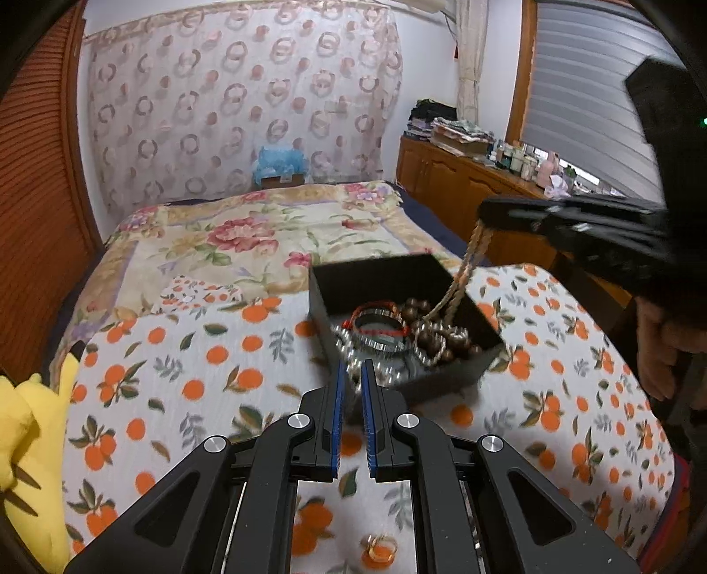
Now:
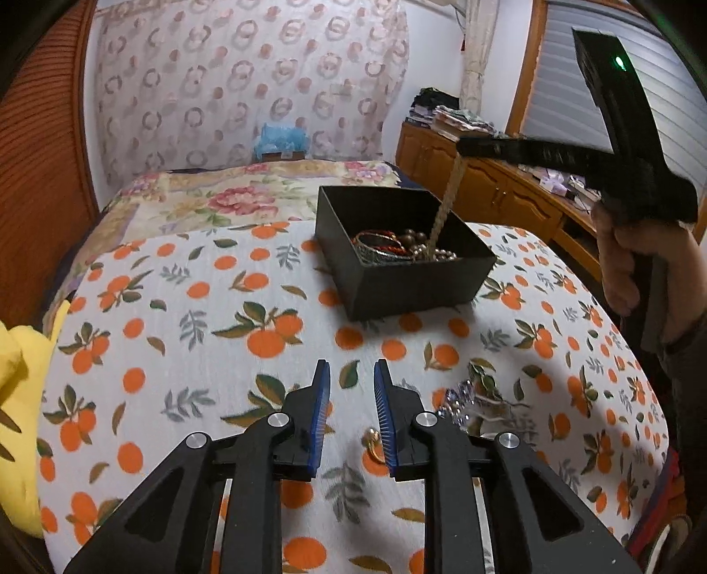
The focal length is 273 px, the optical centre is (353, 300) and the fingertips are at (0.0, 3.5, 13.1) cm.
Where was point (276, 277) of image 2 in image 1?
[270, 373]
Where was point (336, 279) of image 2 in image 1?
[333, 376]
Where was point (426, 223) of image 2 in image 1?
[429, 293]
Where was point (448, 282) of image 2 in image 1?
[452, 376]
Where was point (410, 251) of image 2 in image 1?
[412, 332]
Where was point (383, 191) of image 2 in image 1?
[380, 263]
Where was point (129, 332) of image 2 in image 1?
[132, 433]
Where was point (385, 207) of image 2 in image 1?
[384, 278]
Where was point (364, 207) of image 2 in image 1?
[361, 281]
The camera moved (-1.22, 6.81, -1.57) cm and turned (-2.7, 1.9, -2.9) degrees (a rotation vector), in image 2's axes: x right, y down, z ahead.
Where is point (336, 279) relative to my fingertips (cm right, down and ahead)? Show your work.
Match in image 1: (333, 376)
Lens distortion: small
Corrected for the turn = (333, 376) rotated by (2.7, -1.9, 2.9) degrees = (321, 361)
Parallax in y = 361 - 279 = 82 px
Pixels from centre = 361 - 300 = 61 px
Depth = (focal length · move down - pixels from centre · move ahead) / parallax = (273 · 6.81 - 61 · (-1.57)) / 82 = (1859.13 - (-95.77)) / 82 = 1954.9 / 82 = 23.8 cm
Right of the camera = (x - centre x) · depth / focal length = (336 - 353) · 23.8 / 273 = -1.5 cm
Down from the camera = (y - centre y) · depth / focal length = (279 - 300) · 23.8 / 273 = -1.8 cm
Offset = (right, down, depth) - fingertips = (-1.5, -1.8, 23.8) - (0.0, 3.5, 13.1) = (-1.5, -5.3, 10.7) cm
Between the fingers? no
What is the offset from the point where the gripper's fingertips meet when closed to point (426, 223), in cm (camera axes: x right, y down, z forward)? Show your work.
Match in image 1: (429, 293)
Lens distortion: too large to triangulate
Depth by eye ≈ 29.5 cm
Right of the camera ≈ 8.3 cm
Down from the camera ≈ -8.9 cm
Offset = (right, down, depth) - fingertips = (8.3, -8.9, 29.5) - (0.0, 3.5, 13.1) = (8.3, -12.4, 16.4) cm
Between the fingers? no
